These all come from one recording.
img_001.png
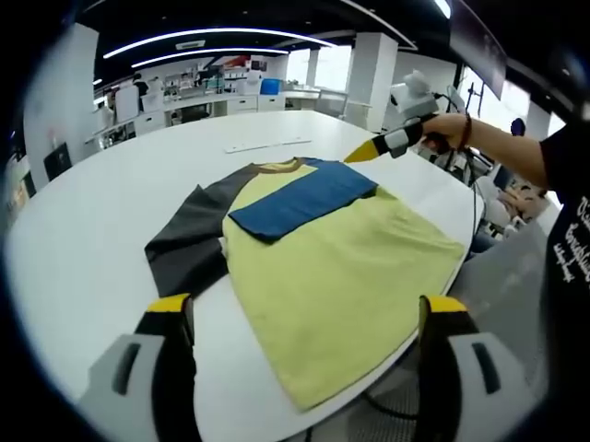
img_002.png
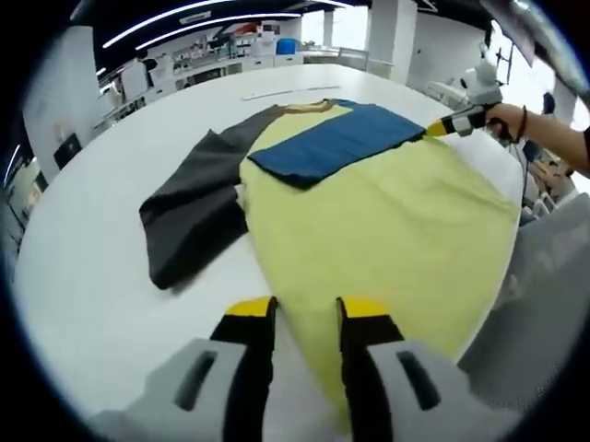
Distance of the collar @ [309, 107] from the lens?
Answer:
33.7 cm or so.
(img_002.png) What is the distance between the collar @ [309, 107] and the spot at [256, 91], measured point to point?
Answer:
25.8 cm
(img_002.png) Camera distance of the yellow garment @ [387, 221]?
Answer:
The depth is 16.8 cm.
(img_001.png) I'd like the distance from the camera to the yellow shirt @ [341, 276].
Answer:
Estimated at 23.6 cm.
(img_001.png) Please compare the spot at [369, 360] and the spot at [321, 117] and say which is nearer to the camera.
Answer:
It looks like the spot at [369, 360] is nearer.
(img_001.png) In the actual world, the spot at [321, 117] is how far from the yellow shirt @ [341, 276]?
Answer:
~107.8 cm
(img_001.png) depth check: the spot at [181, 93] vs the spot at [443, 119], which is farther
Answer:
the spot at [181, 93]
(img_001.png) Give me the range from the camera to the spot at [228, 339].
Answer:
Close to 15.9 cm.
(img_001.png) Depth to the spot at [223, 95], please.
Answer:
224.6 cm.
